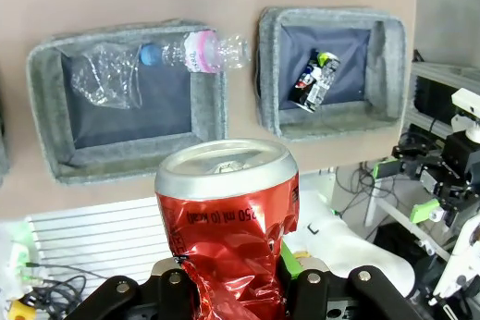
How far does the camera sit from the crushed red can in metres? Answer in a sentence. I'd estimate 0.104 meters.
Looking at the picture, what's the actual width of the bottle located at x=199, y=50 in metres? Tell me briefly. About 0.054 meters.
How far away from the viewer does the bottle located at x=199, y=50 sit in metres? Answer in a sentence. It's about 0.438 meters away.
